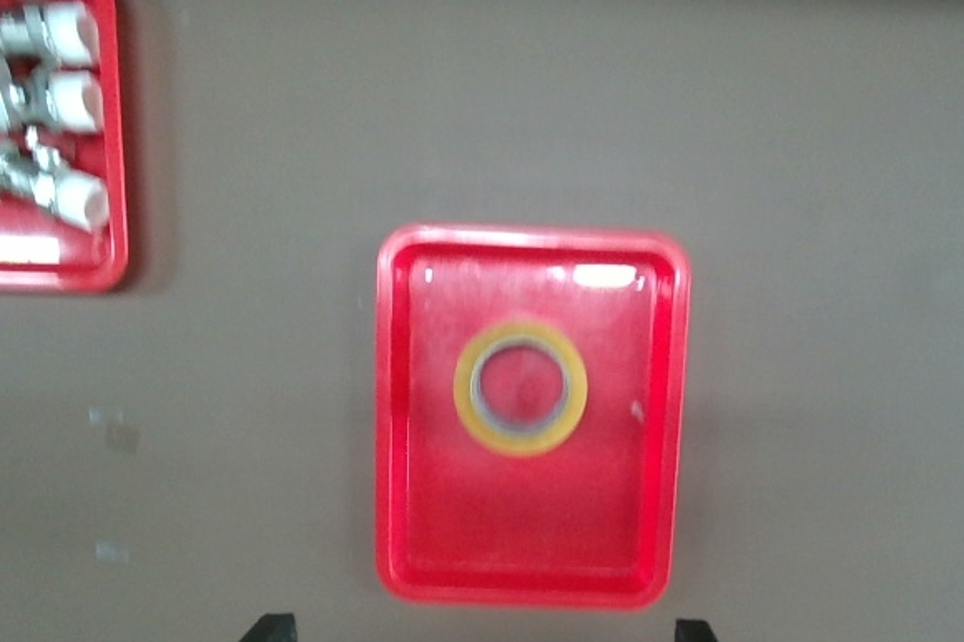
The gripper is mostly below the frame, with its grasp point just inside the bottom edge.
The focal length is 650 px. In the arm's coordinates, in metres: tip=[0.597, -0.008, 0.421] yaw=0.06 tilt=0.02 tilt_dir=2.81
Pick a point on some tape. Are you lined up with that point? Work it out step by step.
Tape: pixel (519, 388)
Going straight down, the gripper lands at: (526, 414)
Error right in the picture ~ -0.007 m
Error up in the picture ~ 0.024 m
Picture right, in the arm's axes = (cos(yaw), sin(yaw)) = (cos(0.06), sin(0.06)) = (0.998, 0.060)
Picture up, in the arm's axes = (-sin(yaw), cos(yaw)) = (-0.060, 0.998)
Move = error right * picture right + error up * picture up = -0.007 * (0.998, 0.060) + 0.024 * (-0.060, 0.998) = (-0.008, 0.024) m
Target = tip + move = (0.597, -0.008) + (-0.008, 0.024) = (0.589, 0.016) m
Distance to move = sqrt((-0.008)**2 + 0.024**2) = 0.025 m
Lined up (within 0.02 m)? 0.025 >= 0.02, so no
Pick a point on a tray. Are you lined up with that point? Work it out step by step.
Tray: pixel (531, 538)
Going straight down, the gripper lands at: (526, 414)
Error right in the picture ~ 0.002 m
Error up in the picture ~ -0.117 m
Picture right, in the arm's axes = (cos(yaw), sin(yaw)) = (cos(0.06), sin(0.06)) = (0.998, 0.060)
Picture up, in the arm's axes = (-sin(yaw), cos(yaw)) = (-0.060, 0.998)
Move = error right * picture right + error up * picture up = 0.002 * (0.998, 0.060) + (-0.117) * (-0.060, 0.998) = (0.009, -0.117) m
Target = tip + move = (0.597, -0.008) + (0.009, -0.117) = (0.606, -0.125) m
Distance to move = sqrt(0.009**2 + (-0.117)**2) = 0.117 m
Lined up (within 0.02 m)? 0.117 >= 0.02, so no
